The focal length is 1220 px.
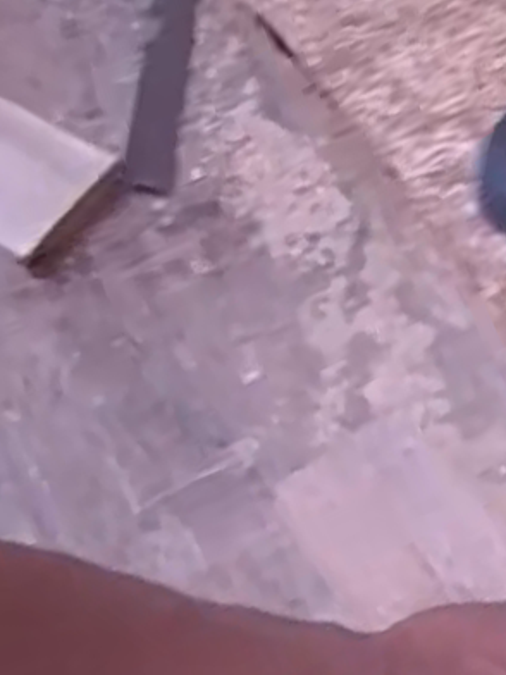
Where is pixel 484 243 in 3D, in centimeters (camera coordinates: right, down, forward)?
(12.2, -4.9, 64.0)

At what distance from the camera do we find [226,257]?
2.059 ft

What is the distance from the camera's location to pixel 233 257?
2.058 ft

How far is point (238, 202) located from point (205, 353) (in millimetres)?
93

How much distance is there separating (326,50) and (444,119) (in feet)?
0.301

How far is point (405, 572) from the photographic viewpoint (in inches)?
20.04

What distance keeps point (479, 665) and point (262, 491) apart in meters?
0.137

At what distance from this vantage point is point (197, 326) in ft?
1.986

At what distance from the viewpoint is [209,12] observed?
724 millimetres

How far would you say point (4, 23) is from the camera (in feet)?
2.314

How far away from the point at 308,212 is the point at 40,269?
0.141m

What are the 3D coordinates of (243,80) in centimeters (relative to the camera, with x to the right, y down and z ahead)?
(-0.5, -14.6, 69.1)

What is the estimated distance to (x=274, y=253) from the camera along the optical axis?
0.625 m

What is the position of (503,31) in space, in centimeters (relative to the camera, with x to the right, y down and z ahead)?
(14.6, -17.8, 70.7)

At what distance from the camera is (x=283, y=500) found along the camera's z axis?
530mm

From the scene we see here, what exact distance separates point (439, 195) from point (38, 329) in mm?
224

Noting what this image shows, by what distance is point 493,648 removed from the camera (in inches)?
17.87

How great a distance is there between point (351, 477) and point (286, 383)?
0.239 ft
